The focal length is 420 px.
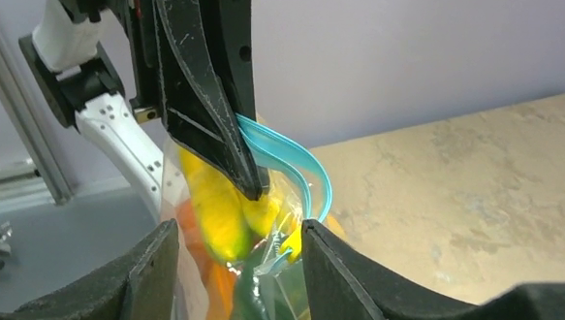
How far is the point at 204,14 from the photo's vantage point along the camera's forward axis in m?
0.231

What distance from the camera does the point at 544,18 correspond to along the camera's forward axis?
80.1cm

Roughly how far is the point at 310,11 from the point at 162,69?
1.633ft

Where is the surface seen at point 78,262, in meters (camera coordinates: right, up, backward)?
(-0.313, -0.157, -0.621)

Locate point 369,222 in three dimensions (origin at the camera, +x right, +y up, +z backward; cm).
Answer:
(12.9, -9.4, -64.9)

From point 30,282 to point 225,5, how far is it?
576 millimetres

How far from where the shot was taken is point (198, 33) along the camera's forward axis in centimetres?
22.3

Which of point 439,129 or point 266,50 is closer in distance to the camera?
point 266,50

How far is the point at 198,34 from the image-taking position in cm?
22.3

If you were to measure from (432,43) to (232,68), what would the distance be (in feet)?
2.084

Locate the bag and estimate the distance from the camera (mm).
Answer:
(258, 304), 213 mm

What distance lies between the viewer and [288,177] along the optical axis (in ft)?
0.758

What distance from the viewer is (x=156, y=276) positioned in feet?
0.336

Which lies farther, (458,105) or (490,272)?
(458,105)

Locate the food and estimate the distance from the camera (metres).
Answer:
(214, 207), 0.260 metres

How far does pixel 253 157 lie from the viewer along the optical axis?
239 mm

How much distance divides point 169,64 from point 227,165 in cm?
6.8

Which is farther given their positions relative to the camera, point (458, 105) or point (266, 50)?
point (458, 105)

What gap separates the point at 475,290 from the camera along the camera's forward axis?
0.546m
